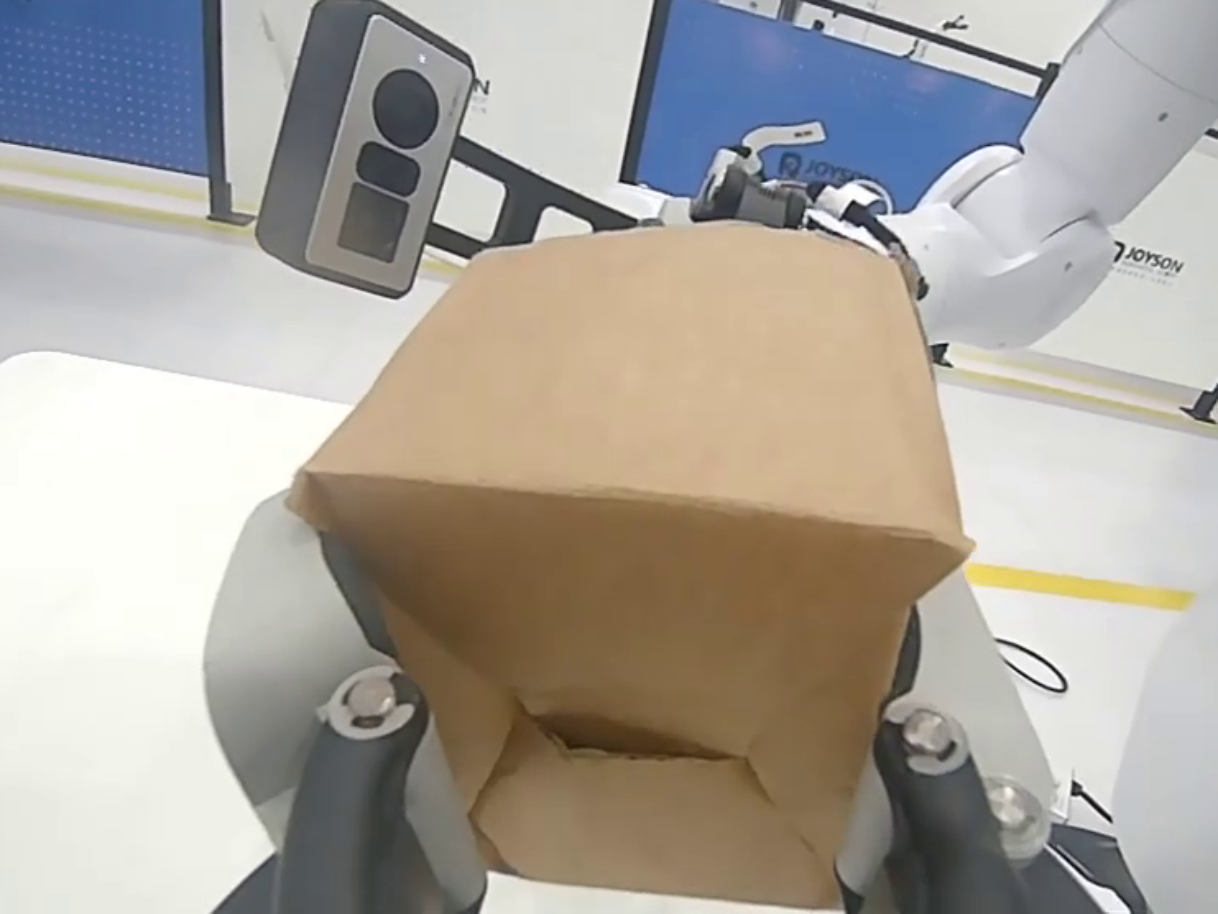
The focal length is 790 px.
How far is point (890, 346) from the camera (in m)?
0.109
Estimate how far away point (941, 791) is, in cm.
8.5
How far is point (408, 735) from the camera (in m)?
0.086
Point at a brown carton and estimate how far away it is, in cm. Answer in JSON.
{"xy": [646, 498], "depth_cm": 8.7}
